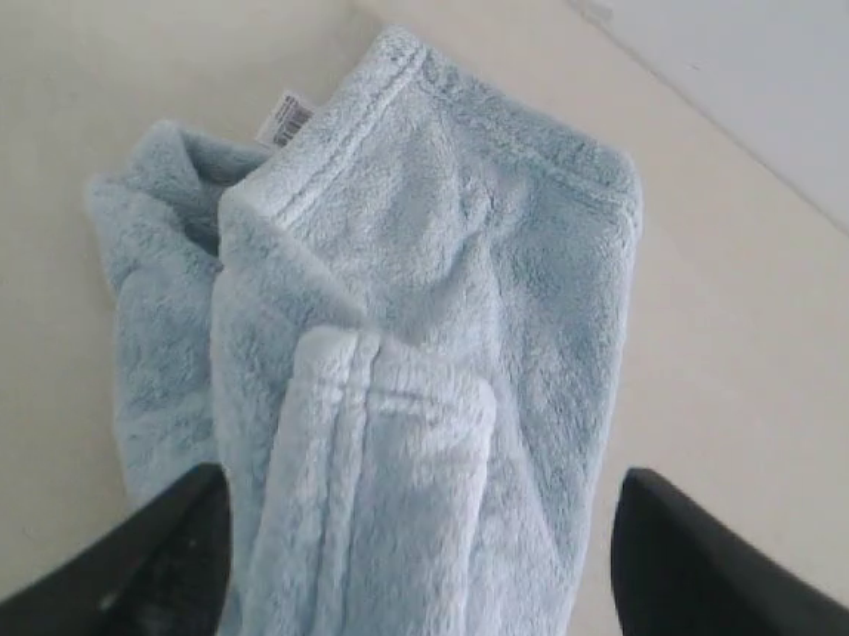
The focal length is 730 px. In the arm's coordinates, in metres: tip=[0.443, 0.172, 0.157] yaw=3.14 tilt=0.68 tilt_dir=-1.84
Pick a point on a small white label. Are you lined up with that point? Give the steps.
Small white label: pixel (284, 114)
Where the gripper would land if it went straight down: (367, 526)
Gap right in the picture ≈ -0.029 m
Gap up in the picture ≈ 0.175 m
Picture right, in the arm's axes = (cos(yaw), sin(yaw)) = (cos(3.14), sin(3.14)) = (-1.000, 0.002)
Picture up, in the arm's axes = (-sin(yaw), cos(yaw)) = (-0.002, -1.000)
Move = gap right * picture right + gap up * picture up = -0.029 * (-1.000, 0.002) + 0.175 * (-0.002, -1.000) = (0.029, -0.175) m
Goal = tip + move = (0.443, 0.172) + (0.029, -0.175) = (0.472, -0.003) m
Length of the move = sqrt(0.029^2 + (-0.175)^2) = 0.177 m
Lined up (within 0.02 m)? 0.177 >= 0.02, so no
